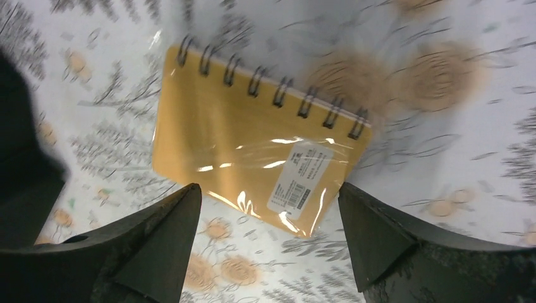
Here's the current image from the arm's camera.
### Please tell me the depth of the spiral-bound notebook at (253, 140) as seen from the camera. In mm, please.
141 mm.

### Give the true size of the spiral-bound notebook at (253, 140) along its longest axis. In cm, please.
10.6 cm.

